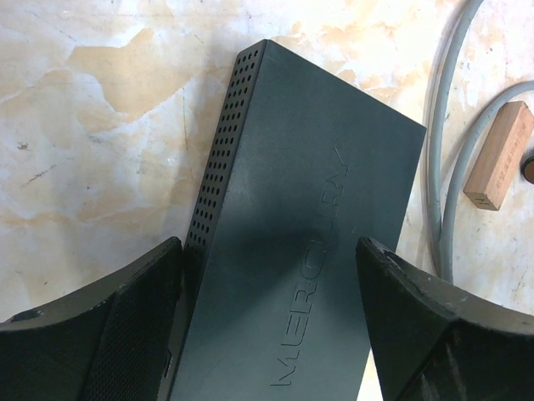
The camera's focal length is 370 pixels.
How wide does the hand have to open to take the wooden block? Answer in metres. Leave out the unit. 0.029
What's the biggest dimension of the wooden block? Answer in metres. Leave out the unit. 0.079
